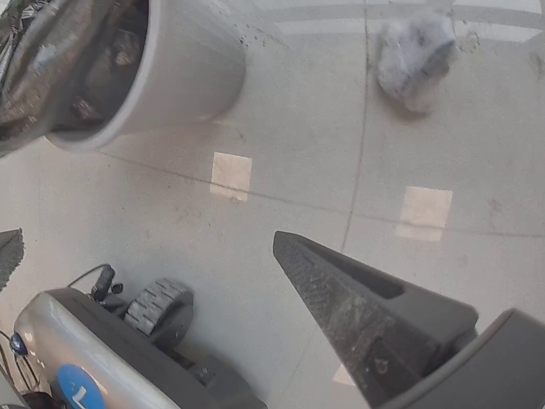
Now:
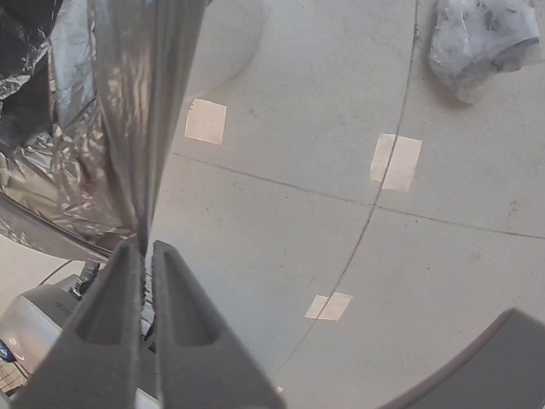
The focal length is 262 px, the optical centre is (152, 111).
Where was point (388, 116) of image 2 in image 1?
[352, 133]
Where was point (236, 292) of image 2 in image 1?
[237, 305]
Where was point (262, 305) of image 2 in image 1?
[261, 319]
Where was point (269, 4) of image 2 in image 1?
[250, 51]
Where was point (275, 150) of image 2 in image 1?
[262, 168]
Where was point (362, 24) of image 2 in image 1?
[322, 59]
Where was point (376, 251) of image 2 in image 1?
[360, 257]
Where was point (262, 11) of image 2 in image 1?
[245, 57]
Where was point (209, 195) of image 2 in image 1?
[210, 211]
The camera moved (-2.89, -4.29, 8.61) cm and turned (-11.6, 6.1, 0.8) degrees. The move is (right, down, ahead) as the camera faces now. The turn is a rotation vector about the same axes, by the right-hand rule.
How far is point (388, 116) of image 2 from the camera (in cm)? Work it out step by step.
Match in image 1: (352, 133)
Lens distortion: too large to triangulate
Depth ≈ 22.2 cm
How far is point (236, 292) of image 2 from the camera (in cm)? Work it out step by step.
Match in image 1: (237, 305)
Lens distortion: too large to triangulate
Depth ≈ 35.7 cm
